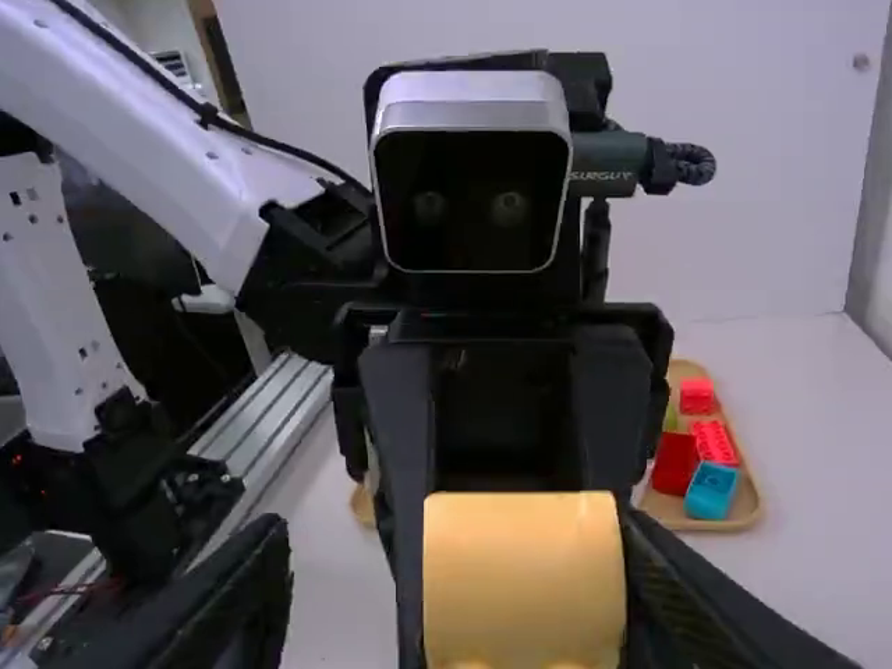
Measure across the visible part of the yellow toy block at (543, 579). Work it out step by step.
Physical size ≈ 3.1 cm
Endpoints: (423, 579), (625, 579)
Size in the image = 625 - 423 = 202 px
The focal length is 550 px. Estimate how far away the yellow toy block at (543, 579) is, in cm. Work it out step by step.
Distance from the camera = focal length · physical size / size in the image = 550 · 3.1 / 202 = 8.4 cm
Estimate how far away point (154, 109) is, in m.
0.243
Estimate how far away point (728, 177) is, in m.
0.683
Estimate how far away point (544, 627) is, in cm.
8.3
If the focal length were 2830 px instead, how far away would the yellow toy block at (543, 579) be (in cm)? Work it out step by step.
Distance from the camera = focal length · physical size / size in the image = 2830 · 3.1 / 202 = 43.4 cm
